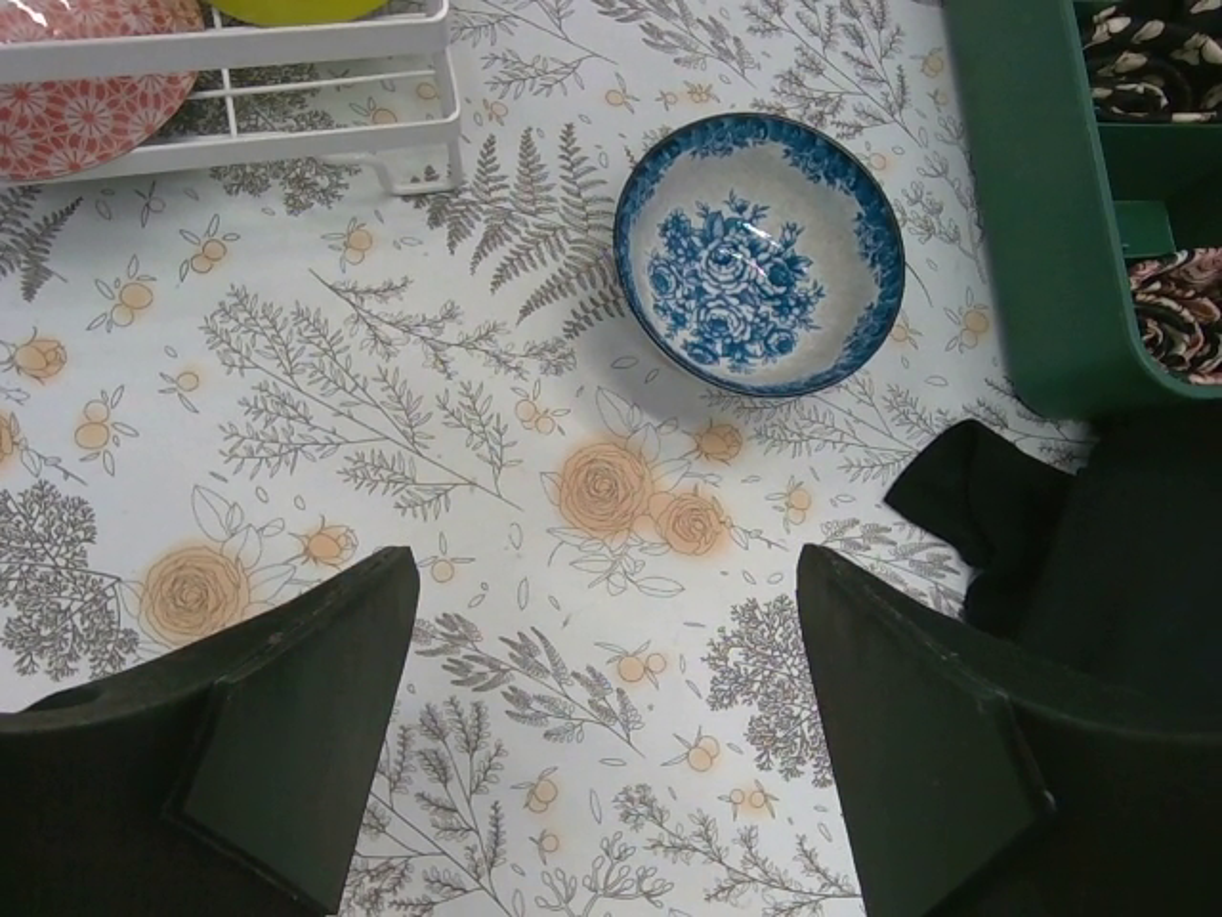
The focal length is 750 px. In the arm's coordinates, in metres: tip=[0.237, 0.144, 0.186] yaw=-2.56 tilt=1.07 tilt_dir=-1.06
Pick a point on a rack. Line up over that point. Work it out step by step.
Rack: at (379, 52)
Spot straight below the gripper: (554, 590)
Error right in the image ≈ -0.066 m
Error up in the image ≈ 0.165 m
Image right, in the arm's axes = (cos(yaw), sin(yaw)) = (cos(-2.56), sin(-2.56)) = (-0.836, -0.549)
Image up, in the arm's axes = (-sin(yaw), cos(yaw)) = (0.549, -0.836)
Move = error right × image right + error up × image up = -0.066 × (-0.836, -0.549) + 0.165 × (0.549, -0.836) = (0.146, -0.102) m
New position = tip + move = (0.237, 0.144) + (0.146, -0.102) = (0.383, 0.042) m
Length of the move = √(0.146² + (-0.102)²) = 0.178 m
Already lined up (within 0.02 m)? 0.178 ≥ 0.02, so no
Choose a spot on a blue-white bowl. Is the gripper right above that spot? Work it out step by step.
Blue-white bowl: at (757, 237)
Spot straight below the gripper: (554, 590)
Error right in the image ≈ 0.088 m
Error up in the image ≈ 0.158 m
Image right, in the arm's axes = (cos(yaw), sin(yaw)) = (cos(-2.56), sin(-2.56)) = (-0.836, -0.549)
Image up, in the arm's axes = (-sin(yaw), cos(yaw)) = (0.549, -0.836)
Move = error right × image right + error up × image up = 0.088 × (-0.836, -0.549) + 0.158 × (0.549, -0.836) = (0.013, -0.180) m
New position = tip + move = (0.237, 0.144) + (0.013, -0.180) = (0.250, -0.036) m
Length of the move = √(0.013² + (-0.180)²) = 0.180 m
Lined up (within 0.02 m)? 0.180 ≥ 0.02, so no
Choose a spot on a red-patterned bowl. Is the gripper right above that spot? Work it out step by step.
Red-patterned bowl: at (65, 125)
Spot straight below the gripper: (554, 590)
Error right in the image ≈ -0.163 m
Error up in the image ≈ 0.141 m
Image right, in the arm's axes = (cos(yaw), sin(yaw)) = (cos(-2.56), sin(-2.56)) = (-0.836, -0.549)
Image up, in the arm's axes = (-sin(yaw), cos(yaw)) = (0.549, -0.836)
Move = error right × image right + error up × image up = -0.163 × (-0.836, -0.549) + 0.141 × (0.549, -0.836) = (0.214, -0.028) m
New position = tip + move = (0.237, 0.144) + (0.214, -0.028) = (0.451, 0.116) m
Length of the move = √(0.214² + (-0.028)²) = 0.216 m
Lined up (within 0.02 m)? 0.216 ≥ 0.02, so no
